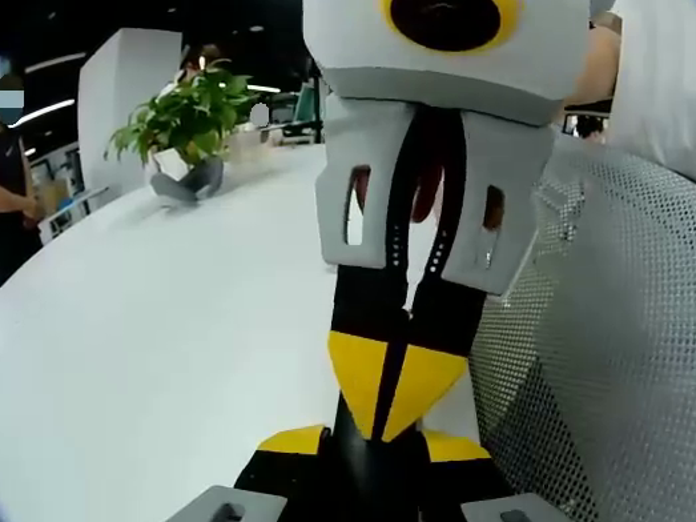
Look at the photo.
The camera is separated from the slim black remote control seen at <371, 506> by 0.072 meters.
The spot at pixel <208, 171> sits 0.543 meters from the camera.
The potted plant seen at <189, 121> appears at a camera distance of 0.488 meters.
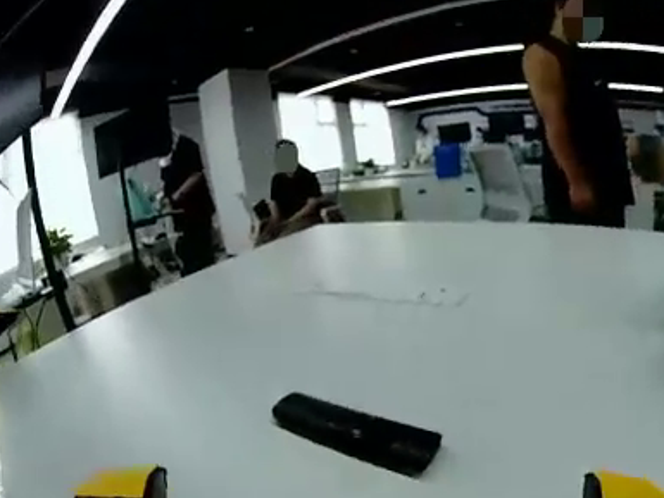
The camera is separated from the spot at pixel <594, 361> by 0.282 meters.
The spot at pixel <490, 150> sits 1.822 meters from the camera.
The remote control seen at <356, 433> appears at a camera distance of 0.248 meters.
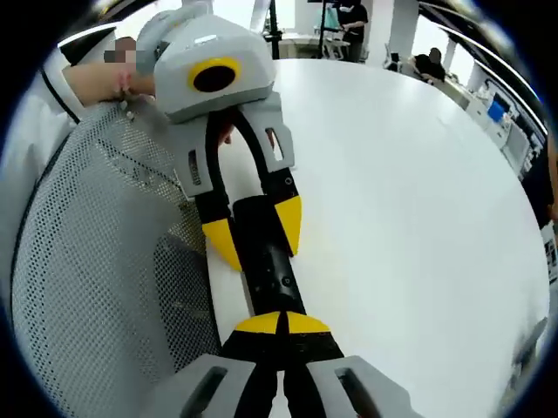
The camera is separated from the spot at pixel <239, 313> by 0.134 meters.
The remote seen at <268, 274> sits 0.145 meters from the camera.
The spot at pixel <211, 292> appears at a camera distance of 0.143 meters.
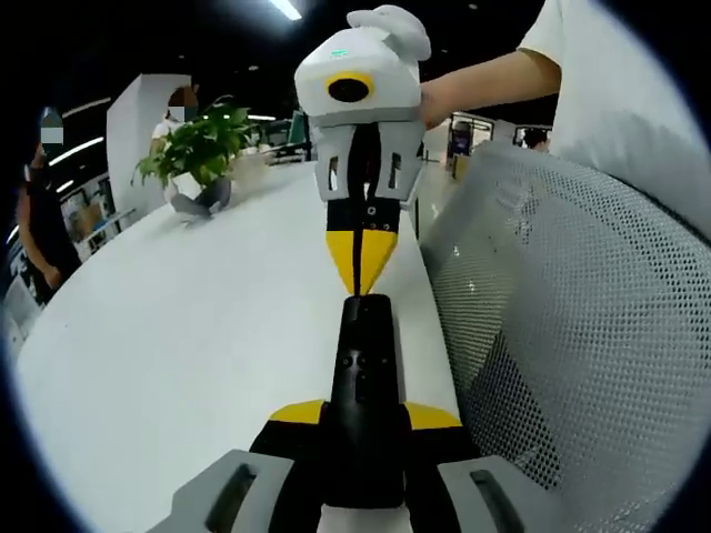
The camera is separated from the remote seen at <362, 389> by 0.119 meters.
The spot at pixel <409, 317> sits 0.191 meters from the camera.
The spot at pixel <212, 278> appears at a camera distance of 0.245 meters.
